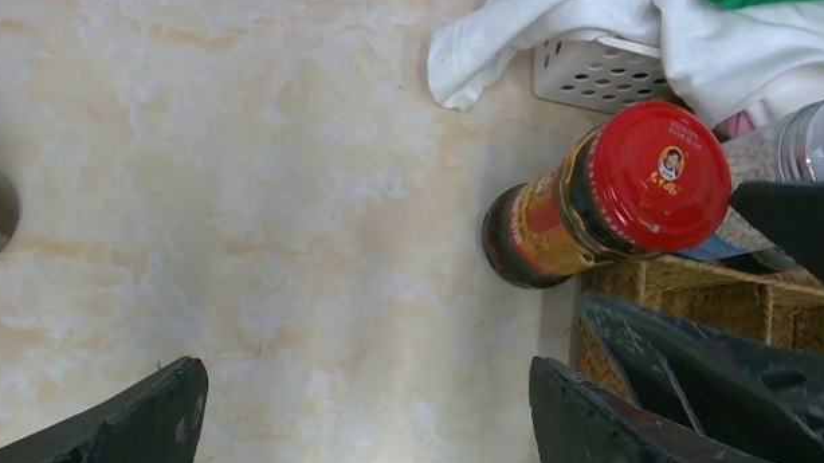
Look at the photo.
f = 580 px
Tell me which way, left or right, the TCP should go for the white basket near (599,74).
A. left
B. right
B.
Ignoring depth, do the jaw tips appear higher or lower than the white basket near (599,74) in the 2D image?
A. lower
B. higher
A.
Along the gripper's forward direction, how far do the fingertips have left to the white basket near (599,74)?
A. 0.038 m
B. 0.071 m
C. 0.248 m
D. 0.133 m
C.
